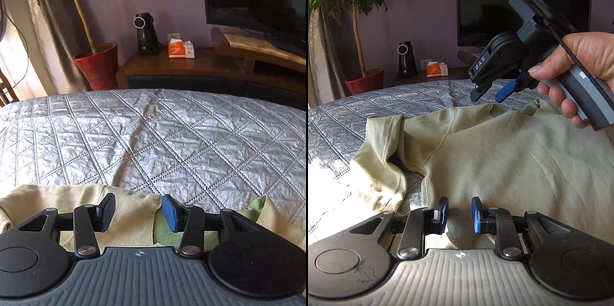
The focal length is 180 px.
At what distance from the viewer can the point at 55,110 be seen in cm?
36.3

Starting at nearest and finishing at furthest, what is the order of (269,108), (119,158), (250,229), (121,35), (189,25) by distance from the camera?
(250,229) → (119,158) → (269,108) → (189,25) → (121,35)

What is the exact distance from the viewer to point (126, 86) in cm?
83.6

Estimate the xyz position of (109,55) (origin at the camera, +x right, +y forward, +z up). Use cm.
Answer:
(-21.0, 76.8, 49.5)

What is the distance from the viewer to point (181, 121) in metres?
0.28

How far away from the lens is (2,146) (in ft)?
1.06

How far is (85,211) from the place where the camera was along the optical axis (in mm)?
84

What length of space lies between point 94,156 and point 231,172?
0.20 m

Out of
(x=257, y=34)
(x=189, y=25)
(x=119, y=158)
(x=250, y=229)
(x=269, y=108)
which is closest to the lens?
(x=250, y=229)

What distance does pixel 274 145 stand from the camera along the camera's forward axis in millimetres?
227

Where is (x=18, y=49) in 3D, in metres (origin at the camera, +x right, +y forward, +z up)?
(-0.806, 0.697, 0.656)

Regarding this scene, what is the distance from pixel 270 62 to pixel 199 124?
601 millimetres

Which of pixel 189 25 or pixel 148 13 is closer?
pixel 148 13

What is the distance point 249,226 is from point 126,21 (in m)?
1.26

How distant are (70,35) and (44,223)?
3.923 feet

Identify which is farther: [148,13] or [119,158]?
[148,13]

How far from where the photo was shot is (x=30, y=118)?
0.36m

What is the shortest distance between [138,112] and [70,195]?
0.582 ft

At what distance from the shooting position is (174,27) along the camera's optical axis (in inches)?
35.64

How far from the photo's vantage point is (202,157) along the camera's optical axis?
232 mm

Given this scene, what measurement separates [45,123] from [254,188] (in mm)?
412

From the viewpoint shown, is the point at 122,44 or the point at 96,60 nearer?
the point at 96,60

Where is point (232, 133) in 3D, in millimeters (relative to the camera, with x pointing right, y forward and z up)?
(125, 254, 30)
